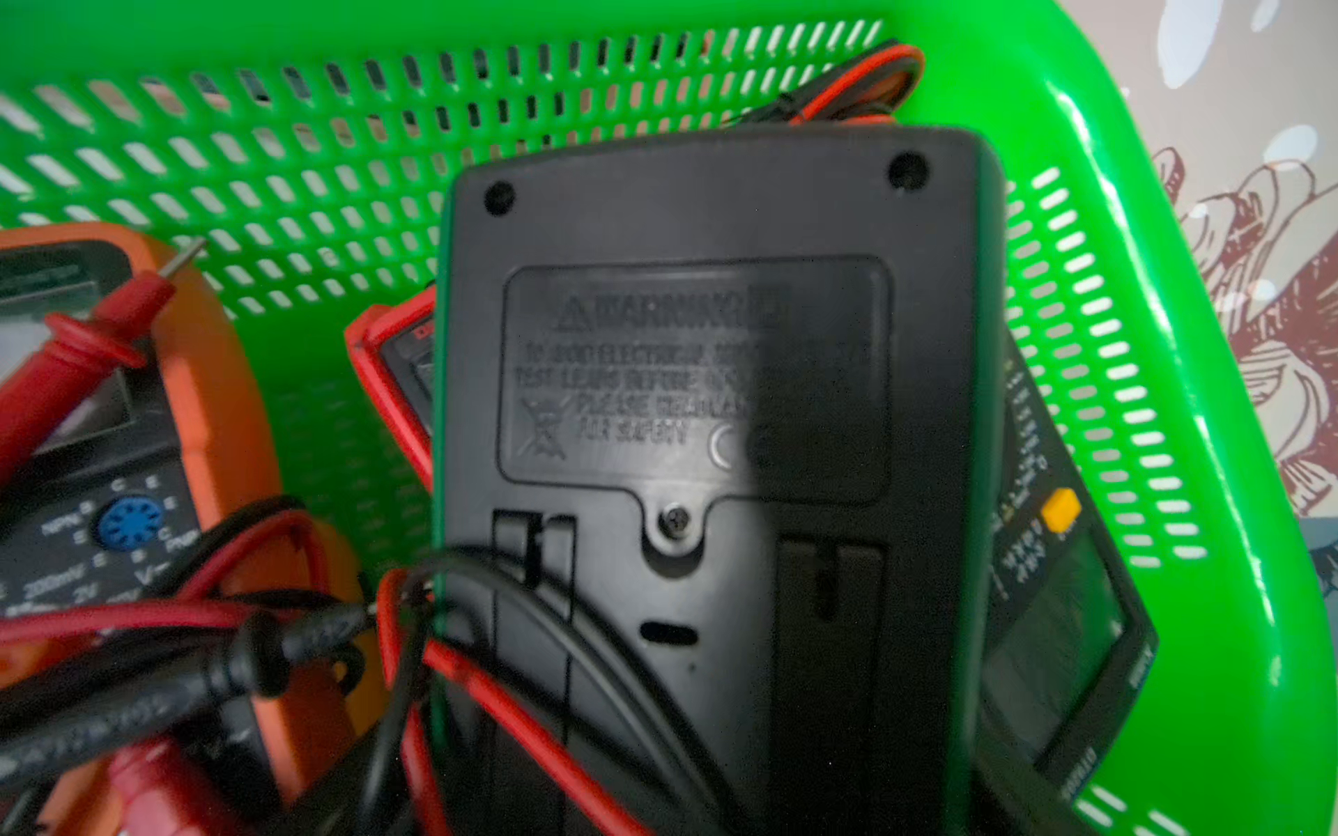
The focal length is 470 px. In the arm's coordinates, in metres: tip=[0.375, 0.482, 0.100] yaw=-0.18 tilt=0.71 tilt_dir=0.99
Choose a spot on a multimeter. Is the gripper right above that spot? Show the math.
Multimeter: at (160, 457)
Going straight down, the gripper lands at: (674, 680)
Gap right in the image ≈ -0.096 m
Gap up in the image ≈ 0.040 m
Image right, in the arm's axes = (cos(yaw), sin(yaw)) = (cos(-0.18), sin(-0.18)) = (0.984, -0.179)
Image up, in the arm's axes = (-sin(yaw), cos(yaw)) = (0.179, 0.984)
Move = gap right * image right + gap up * image up = -0.096 * (0.984, -0.179) + 0.040 * (0.179, 0.984) = (-0.087, 0.057) m
New position = tip + move = (0.375, 0.482) + (-0.087, 0.057) = (0.288, 0.539) m
Distance to move = sqrt((-0.087)^2 + 0.057^2) = 0.104 m
Lined up (within 0.02 m)? 0.104 >= 0.02, so no
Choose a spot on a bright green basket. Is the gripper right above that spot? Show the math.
Bright green basket: at (281, 126)
Going straight down, the gripper lands at: (674, 680)
Gap right in the image ≈ -0.085 m
Gap up in the image ≈ 0.104 m
Image right, in the arm's axes = (cos(yaw), sin(yaw)) = (cos(-0.18), sin(-0.18)) = (0.984, -0.179)
Image up, in the arm's axes = (-sin(yaw), cos(yaw)) = (0.179, 0.984)
Move = gap right * image right + gap up * image up = -0.085 * (0.984, -0.179) + 0.104 * (0.179, 0.984) = (-0.065, 0.118) m
New position = tip + move = (0.375, 0.482) + (-0.065, 0.118) = (0.310, 0.600) m
Distance to move = sqrt((-0.065)^2 + 0.118^2) = 0.135 m
Lined up (within 0.02 m)? 0.135 >= 0.02, so no
